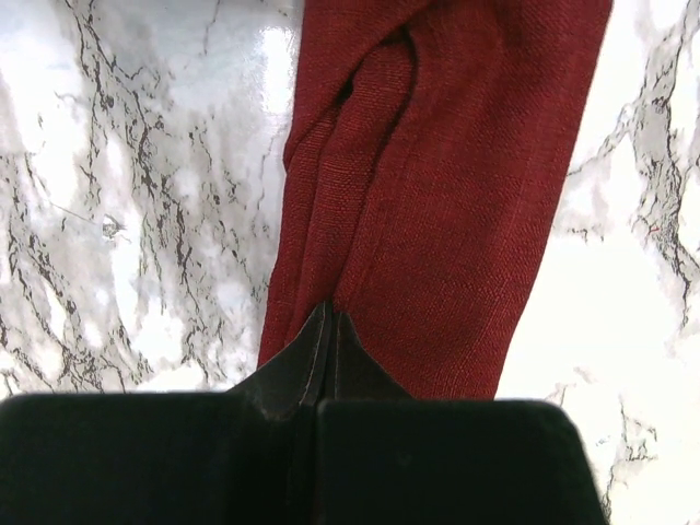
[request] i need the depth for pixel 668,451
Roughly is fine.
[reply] It's 18 cm away.
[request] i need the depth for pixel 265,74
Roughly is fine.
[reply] It's 14 cm away.
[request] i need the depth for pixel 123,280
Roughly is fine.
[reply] It's 15 cm away.
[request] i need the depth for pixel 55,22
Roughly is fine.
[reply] It's 13 cm away.
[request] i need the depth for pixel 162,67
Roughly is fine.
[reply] It's 14 cm away.
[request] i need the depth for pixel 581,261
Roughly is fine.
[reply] It's 16 cm away.
